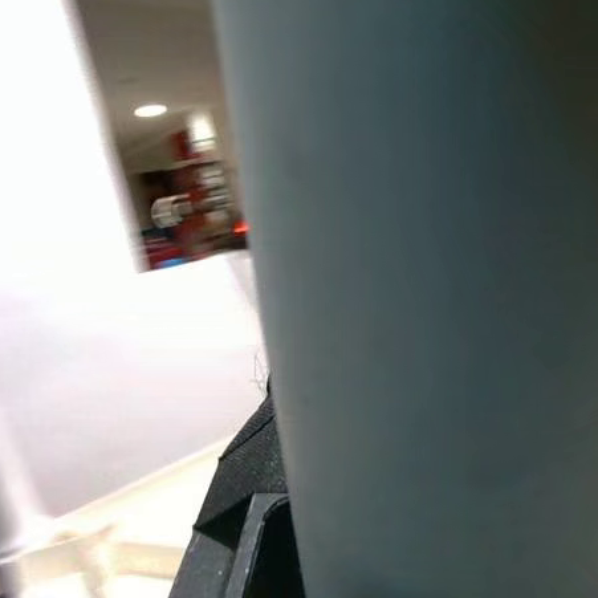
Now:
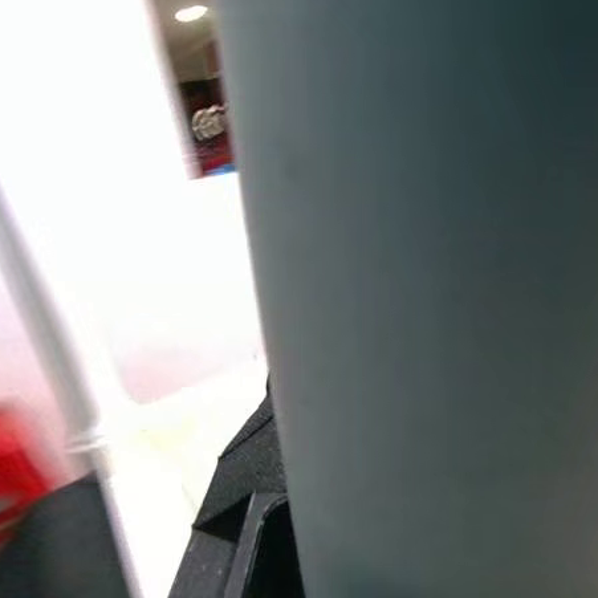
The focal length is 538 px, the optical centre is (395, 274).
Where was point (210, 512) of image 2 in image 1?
on the gripper
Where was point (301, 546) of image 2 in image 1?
on the gripper
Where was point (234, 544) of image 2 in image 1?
on the gripper
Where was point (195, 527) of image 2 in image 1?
on the gripper
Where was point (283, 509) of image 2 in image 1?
on the gripper
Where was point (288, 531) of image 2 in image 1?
on the gripper
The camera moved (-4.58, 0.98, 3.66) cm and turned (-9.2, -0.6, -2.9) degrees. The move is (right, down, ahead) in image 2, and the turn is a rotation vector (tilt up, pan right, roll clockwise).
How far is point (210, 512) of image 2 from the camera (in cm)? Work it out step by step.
In image 1: it moves with the camera, so can't triangulate
Estimated depth ≈ 6.6 cm
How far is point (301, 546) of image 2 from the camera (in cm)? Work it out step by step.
In image 1: it moves with the camera, so can't triangulate
Estimated depth ≈ 6.5 cm
